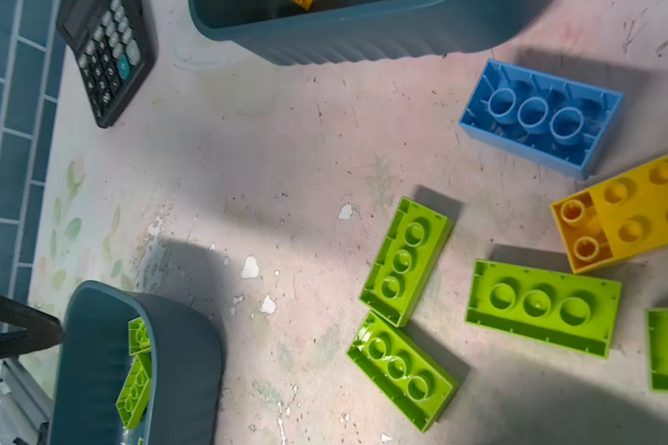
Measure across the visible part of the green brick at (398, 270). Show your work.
Actual size: about 6.4 cm
Endpoints: (378, 315), (428, 209)
Size in pixels = sqrt((428 - 378)^2 + (315 - 209)^2) = 117 px
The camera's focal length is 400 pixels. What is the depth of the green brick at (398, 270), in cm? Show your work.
Depth = focal length * actual size / size in pixels = 400 * 6.4 / 117 = 21.9 cm
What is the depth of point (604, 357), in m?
0.17
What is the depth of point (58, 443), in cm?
36.8
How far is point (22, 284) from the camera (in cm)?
65.8
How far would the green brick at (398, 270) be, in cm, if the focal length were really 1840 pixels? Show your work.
Depth = focal length * actual size / size in pixels = 1840 * 6.4 / 117 = 100.6 cm
